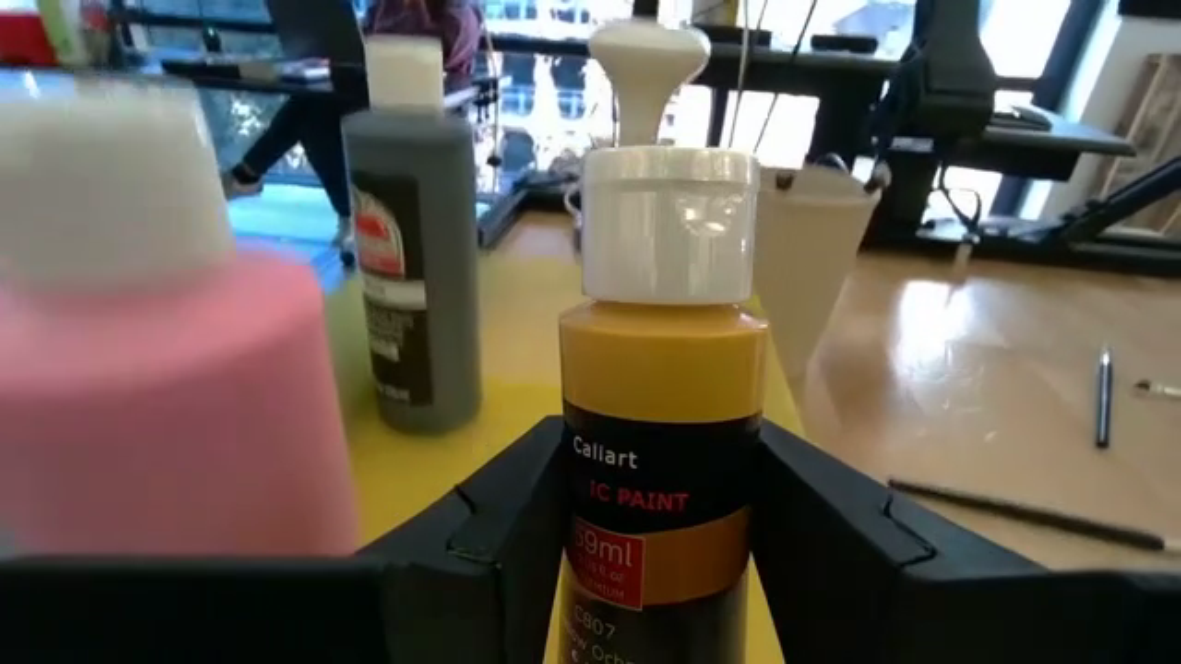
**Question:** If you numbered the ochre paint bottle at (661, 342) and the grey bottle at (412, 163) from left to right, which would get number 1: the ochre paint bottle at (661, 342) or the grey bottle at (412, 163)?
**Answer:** The grey bottle

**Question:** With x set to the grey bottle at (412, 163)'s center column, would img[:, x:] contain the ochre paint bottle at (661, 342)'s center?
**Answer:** Yes

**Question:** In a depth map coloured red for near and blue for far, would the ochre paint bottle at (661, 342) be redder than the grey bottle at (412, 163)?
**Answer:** Yes

